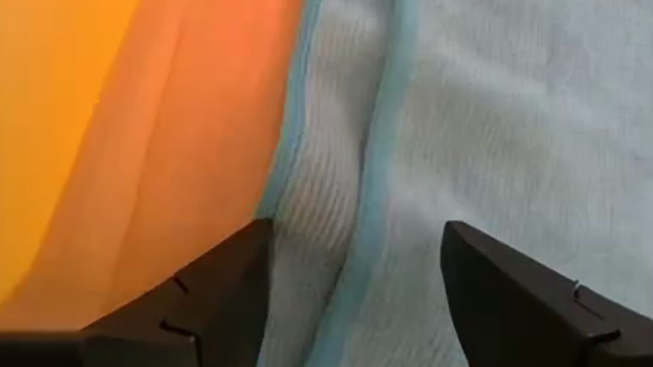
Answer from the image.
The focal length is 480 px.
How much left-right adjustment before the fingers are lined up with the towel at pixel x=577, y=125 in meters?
0.066 metres to the right
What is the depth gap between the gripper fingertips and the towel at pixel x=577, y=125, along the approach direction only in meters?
0.037 metres
